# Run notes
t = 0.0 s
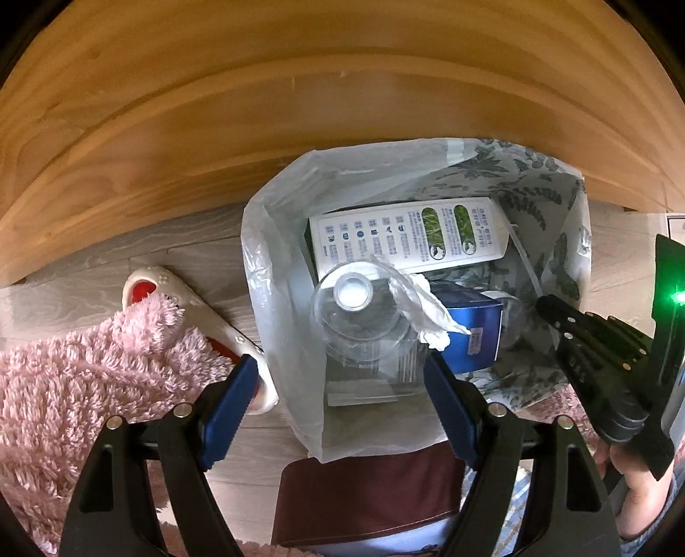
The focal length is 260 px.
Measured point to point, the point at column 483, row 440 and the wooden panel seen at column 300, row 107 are 14.2 cm apart.
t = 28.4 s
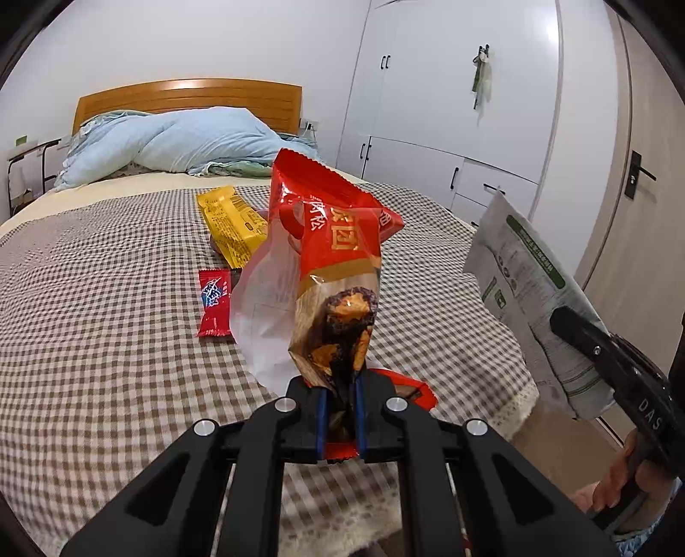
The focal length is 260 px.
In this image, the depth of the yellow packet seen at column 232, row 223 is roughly 32.2 cm.
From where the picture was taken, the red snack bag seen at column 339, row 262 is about 10.3 cm away.
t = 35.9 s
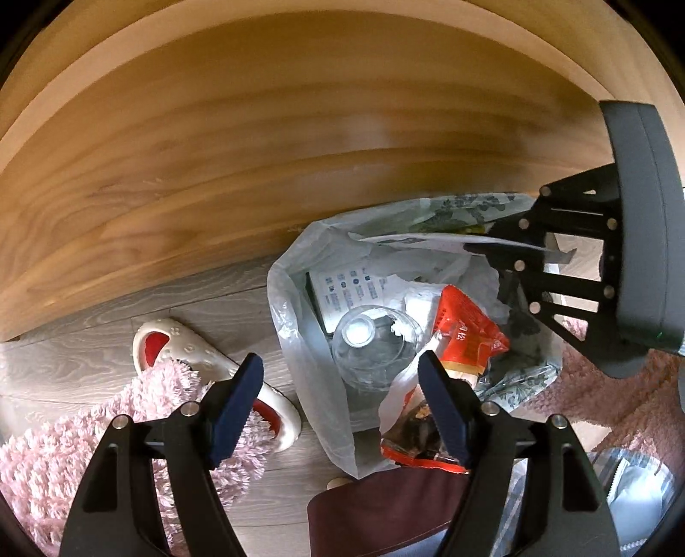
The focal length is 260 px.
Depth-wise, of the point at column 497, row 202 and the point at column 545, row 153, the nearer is the point at column 545, row 153.
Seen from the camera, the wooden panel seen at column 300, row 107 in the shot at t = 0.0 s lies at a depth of 9.2 cm.
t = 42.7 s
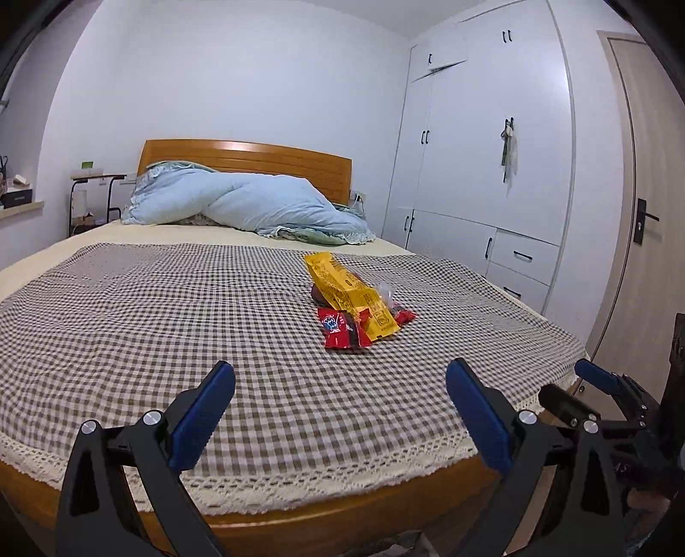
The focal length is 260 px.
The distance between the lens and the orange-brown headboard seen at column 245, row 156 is 175.9 cm.
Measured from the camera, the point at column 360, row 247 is 127.5 cm away.
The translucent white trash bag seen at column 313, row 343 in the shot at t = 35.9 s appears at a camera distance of 19.0 cm.
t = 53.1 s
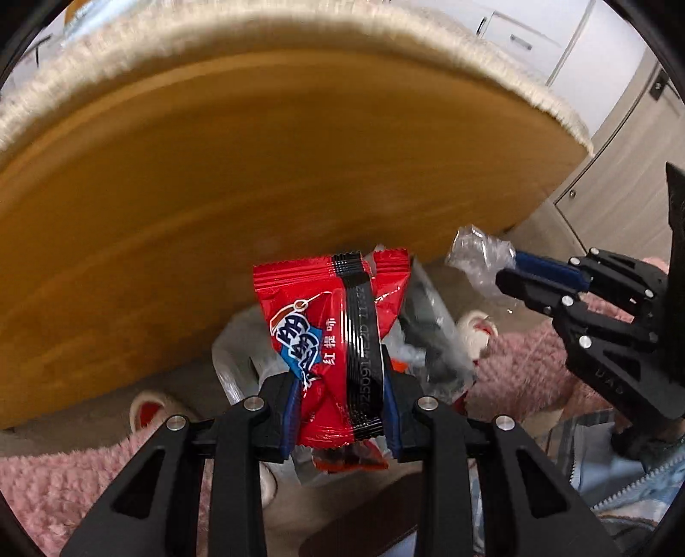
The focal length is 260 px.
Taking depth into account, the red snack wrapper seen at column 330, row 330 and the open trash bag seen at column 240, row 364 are 18.8 cm apart.
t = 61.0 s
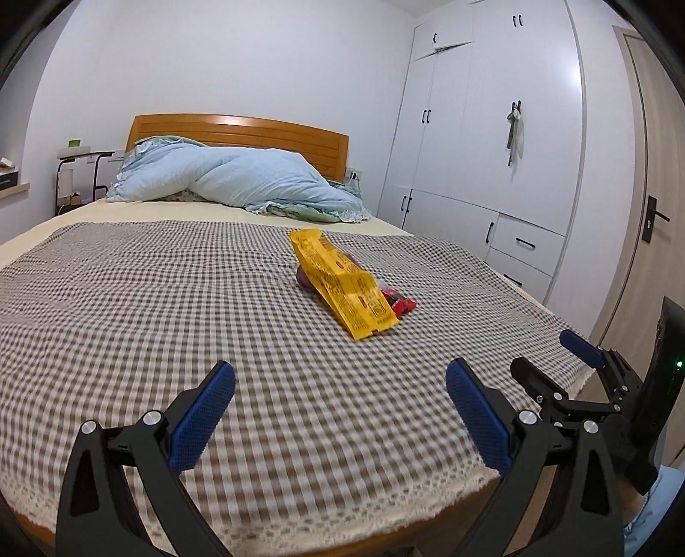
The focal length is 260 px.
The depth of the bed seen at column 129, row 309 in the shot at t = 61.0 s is 25.3 cm.
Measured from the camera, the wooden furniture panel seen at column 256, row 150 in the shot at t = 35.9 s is 8.5 cm away.
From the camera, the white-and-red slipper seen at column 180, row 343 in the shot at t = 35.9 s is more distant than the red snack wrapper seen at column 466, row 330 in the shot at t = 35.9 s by 11.2 cm.
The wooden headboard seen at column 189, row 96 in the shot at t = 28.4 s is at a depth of 121.4 cm.
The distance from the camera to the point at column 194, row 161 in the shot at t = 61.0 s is 110.2 cm.
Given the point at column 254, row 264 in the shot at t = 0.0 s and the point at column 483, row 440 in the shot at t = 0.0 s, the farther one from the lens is the point at column 254, row 264 in the shot at t = 0.0 s.
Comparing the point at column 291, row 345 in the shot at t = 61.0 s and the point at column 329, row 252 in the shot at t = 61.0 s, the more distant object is the point at column 329, row 252 in the shot at t = 61.0 s.
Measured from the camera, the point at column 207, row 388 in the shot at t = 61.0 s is 8.5 cm away.
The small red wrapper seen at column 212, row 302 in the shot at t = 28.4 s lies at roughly 24.1 cm from the camera.
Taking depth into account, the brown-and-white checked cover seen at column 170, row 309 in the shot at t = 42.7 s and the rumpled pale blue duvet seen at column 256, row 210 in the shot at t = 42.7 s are 95.0 cm apart.
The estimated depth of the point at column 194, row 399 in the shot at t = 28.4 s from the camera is 16.6 cm.
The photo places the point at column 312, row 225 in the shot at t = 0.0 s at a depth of 24.0 cm.
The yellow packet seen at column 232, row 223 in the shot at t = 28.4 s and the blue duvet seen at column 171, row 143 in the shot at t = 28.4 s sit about 98.2 cm from each other.
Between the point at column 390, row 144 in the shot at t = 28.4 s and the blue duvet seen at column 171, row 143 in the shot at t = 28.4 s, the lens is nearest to the blue duvet seen at column 171, row 143 in the shot at t = 28.4 s.
